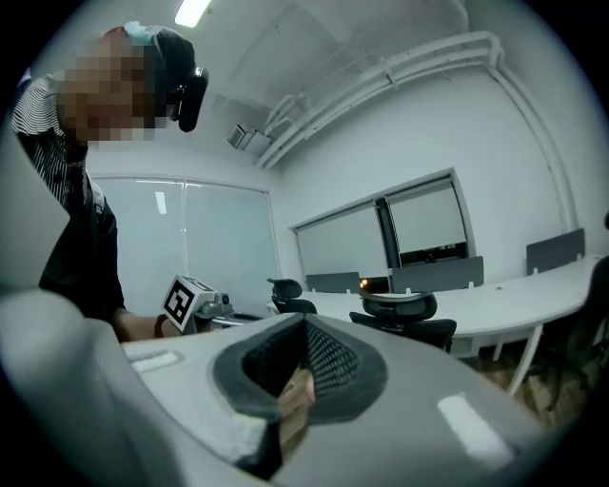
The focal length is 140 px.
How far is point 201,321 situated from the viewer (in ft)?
0.561

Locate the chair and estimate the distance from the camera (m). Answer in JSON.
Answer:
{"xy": [403, 319], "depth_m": 0.477}

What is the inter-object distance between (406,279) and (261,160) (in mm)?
2424

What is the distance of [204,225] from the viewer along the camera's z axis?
1427 millimetres

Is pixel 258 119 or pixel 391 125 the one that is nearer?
pixel 391 125

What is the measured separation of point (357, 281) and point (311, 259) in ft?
2.787

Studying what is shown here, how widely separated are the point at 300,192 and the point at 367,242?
121.4 centimetres

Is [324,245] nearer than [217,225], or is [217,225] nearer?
[217,225]

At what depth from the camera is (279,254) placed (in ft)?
6.907

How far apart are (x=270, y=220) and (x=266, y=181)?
0.660m

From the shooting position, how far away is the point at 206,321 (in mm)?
173

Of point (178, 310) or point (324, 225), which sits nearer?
point (178, 310)

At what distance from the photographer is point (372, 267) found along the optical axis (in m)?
1.567

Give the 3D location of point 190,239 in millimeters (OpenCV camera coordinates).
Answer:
(-1225, -23, 1301)

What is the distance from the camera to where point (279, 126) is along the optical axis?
6.095 feet

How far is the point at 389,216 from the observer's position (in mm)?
1443

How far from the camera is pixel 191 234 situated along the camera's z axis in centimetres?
131.8

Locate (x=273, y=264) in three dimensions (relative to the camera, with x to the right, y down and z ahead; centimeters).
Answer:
(-44.7, 33.7, 200.1)
